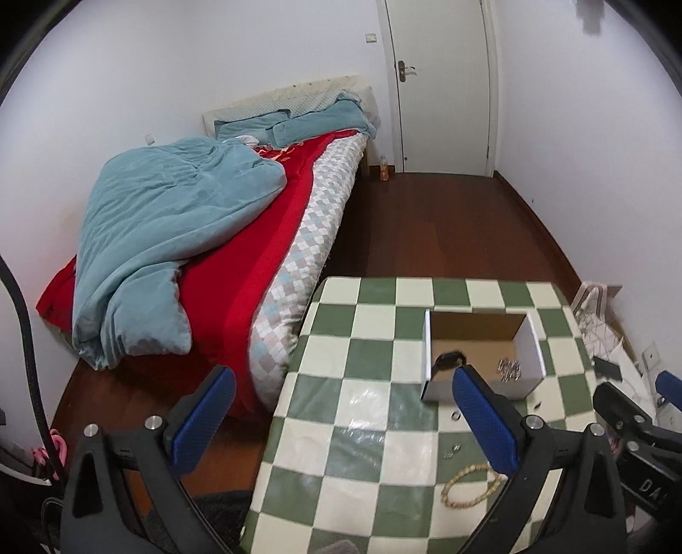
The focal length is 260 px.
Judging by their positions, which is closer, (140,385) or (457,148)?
(140,385)

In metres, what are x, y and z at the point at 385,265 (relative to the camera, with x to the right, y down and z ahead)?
(0.207, -0.124, 1.293)

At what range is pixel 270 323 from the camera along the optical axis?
0.492 meters

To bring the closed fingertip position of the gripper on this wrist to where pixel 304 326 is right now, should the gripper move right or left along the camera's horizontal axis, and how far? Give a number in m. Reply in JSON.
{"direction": "left", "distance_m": 0.076}

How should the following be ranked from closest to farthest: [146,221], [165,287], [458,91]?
[165,287] < [146,221] < [458,91]

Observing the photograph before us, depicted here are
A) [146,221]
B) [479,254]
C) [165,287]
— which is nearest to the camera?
[165,287]

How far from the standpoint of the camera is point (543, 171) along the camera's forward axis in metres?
1.162

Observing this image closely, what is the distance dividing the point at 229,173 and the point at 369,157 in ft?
5.601

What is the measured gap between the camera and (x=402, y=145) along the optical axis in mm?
2005

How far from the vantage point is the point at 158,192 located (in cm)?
67.9

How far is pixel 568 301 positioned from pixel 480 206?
3.148 ft

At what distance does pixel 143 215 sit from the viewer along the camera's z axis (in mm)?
568

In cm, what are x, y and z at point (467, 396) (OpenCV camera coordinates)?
(5.0, 4.3, 9.1)

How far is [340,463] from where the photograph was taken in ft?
1.005

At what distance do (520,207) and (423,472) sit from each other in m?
1.987

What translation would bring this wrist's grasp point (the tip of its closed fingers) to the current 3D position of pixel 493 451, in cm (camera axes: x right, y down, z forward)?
(5.1, 2.0, -6.5)

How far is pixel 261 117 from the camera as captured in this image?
6.020 ft

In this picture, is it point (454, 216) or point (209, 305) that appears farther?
point (454, 216)

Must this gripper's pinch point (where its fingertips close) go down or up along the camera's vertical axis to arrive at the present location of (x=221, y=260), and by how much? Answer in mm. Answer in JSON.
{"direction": "up", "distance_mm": 109}

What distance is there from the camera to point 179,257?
1.788ft

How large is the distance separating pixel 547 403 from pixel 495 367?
0.120m

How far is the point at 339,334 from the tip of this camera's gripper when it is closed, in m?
0.346

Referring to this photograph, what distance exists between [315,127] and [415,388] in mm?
1841

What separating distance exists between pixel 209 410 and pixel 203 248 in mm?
624

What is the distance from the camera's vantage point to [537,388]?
0.325 m

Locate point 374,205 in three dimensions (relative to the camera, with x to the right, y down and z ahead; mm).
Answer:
(214, -599, 1774)
